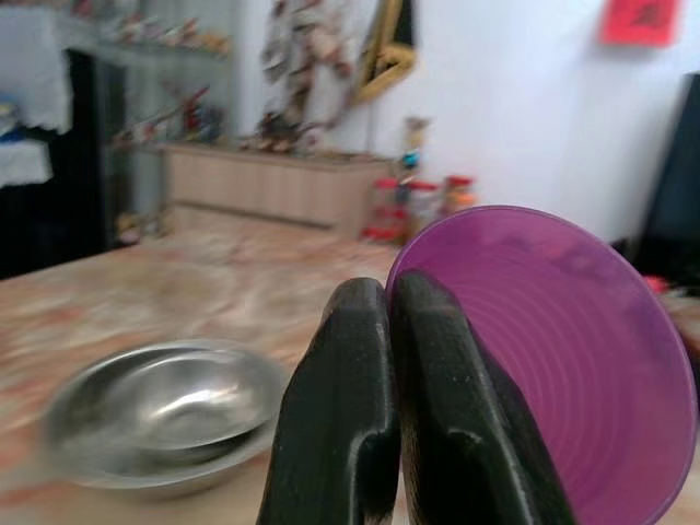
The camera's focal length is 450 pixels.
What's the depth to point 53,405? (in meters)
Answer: 0.316
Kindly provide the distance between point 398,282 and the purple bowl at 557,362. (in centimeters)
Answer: 6.3
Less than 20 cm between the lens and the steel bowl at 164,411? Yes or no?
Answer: no
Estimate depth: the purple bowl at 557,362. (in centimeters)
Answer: 12.5
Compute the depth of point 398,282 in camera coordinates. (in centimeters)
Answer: 9.2
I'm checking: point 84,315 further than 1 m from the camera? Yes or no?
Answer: no
